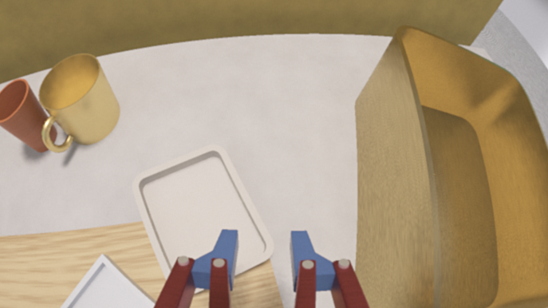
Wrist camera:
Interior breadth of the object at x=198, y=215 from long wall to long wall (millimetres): 98
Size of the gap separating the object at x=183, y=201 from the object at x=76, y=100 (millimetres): 89
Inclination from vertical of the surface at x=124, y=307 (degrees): 90
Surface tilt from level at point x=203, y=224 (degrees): 0
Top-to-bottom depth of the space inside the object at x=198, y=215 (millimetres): 16
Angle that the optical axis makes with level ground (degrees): 62
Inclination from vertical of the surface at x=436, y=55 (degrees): 0
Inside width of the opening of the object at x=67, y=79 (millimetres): 85
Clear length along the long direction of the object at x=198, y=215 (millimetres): 124
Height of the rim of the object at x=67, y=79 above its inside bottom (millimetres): 78
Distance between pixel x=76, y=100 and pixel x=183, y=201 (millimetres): 164
